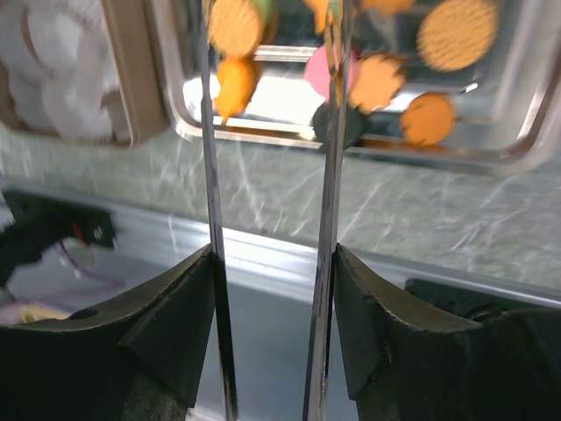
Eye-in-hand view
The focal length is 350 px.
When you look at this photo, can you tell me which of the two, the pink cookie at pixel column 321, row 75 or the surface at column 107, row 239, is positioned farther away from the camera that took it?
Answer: surface at column 107, row 239
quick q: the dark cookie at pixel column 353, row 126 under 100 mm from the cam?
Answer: No
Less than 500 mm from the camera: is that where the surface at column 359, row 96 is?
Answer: Yes
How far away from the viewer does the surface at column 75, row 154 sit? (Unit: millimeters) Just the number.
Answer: 452
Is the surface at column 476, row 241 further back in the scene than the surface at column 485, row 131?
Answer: Yes
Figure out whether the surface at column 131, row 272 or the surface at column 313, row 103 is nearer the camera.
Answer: surface at column 313, row 103
